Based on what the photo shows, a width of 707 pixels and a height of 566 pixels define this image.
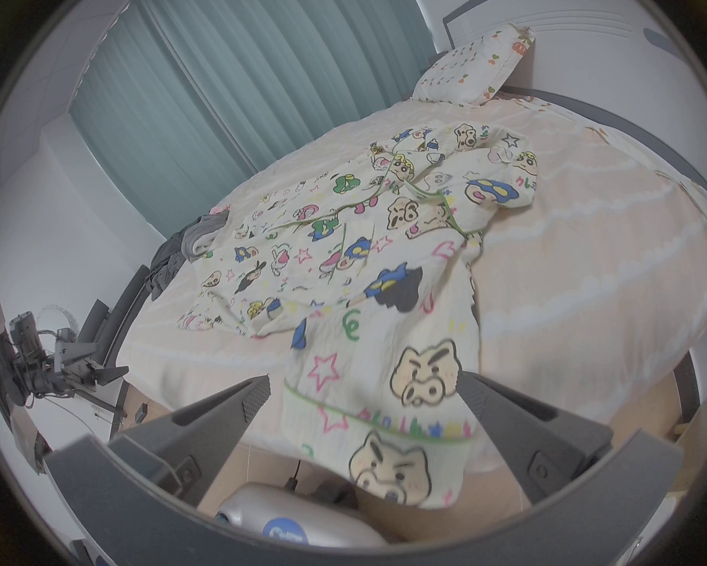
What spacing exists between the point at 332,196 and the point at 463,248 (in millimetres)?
258

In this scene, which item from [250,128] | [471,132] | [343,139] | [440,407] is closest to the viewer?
[440,407]

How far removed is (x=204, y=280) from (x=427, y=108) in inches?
35.54

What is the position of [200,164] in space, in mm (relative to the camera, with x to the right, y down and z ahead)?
(-1380, -1055, 1350)

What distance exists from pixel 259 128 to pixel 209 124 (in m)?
0.456

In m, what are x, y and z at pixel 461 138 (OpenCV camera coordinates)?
(0.164, -0.219, 0.236)

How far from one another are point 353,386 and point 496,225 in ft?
0.596

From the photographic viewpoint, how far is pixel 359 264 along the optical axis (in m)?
0.197

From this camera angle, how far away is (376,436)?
0.338ft

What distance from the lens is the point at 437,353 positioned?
111 mm

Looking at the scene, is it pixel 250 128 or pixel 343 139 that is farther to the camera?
pixel 250 128

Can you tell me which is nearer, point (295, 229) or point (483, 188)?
point (483, 188)

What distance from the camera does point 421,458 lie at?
0.089 m

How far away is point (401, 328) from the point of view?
0.128m

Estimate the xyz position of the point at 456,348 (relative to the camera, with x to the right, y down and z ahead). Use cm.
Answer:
(6.2, 3.9, 10.8)

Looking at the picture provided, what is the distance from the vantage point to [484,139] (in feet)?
0.705

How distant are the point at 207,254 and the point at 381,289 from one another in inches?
15.60

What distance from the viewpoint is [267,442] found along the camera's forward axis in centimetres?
15.0

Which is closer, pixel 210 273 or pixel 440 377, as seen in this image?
pixel 440 377

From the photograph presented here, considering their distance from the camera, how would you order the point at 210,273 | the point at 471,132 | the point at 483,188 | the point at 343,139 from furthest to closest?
the point at 343,139
the point at 210,273
the point at 471,132
the point at 483,188

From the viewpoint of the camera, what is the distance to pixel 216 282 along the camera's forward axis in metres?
0.325

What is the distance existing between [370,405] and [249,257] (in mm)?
310

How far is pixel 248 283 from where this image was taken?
27.3cm
